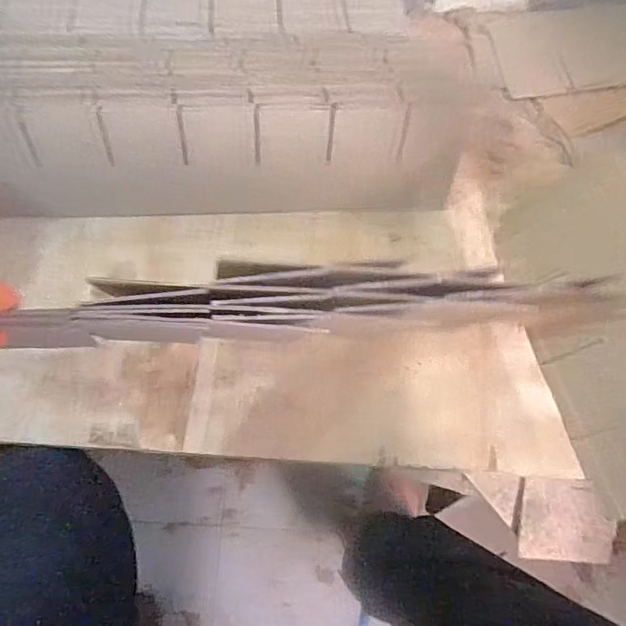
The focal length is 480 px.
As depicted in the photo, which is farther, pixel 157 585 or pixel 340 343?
pixel 157 585

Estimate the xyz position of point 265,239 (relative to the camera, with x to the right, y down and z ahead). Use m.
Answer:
(-0.060, -0.092, 0.609)

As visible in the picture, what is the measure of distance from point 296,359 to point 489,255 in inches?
10.77

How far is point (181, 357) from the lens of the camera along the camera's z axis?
52.2 cm

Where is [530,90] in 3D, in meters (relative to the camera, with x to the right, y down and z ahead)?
(0.324, -0.332, 0.747)

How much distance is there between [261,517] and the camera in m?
0.766

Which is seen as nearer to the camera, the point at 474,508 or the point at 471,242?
the point at 471,242

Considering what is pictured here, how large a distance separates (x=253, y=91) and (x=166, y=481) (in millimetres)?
593

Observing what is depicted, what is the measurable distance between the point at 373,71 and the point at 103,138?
0.306 meters

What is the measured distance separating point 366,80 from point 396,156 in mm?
88

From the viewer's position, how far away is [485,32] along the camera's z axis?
0.795 metres

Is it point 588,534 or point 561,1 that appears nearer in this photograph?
point 588,534

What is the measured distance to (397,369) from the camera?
0.537 metres

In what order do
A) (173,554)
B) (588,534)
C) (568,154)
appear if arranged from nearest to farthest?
(588,534)
(568,154)
(173,554)

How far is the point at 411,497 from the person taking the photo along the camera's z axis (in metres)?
0.666

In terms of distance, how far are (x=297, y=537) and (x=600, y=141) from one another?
710 mm

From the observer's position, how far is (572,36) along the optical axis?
30.61 inches

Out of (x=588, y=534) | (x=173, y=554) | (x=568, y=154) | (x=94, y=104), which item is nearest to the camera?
(x=94, y=104)

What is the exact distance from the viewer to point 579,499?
0.576 metres

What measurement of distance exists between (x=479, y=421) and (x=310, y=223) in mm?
313

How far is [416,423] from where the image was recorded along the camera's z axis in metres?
0.509

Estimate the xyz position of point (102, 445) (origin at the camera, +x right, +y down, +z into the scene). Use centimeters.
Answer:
(-21.2, 13.3, 47.6)

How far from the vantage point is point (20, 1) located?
22.31 inches
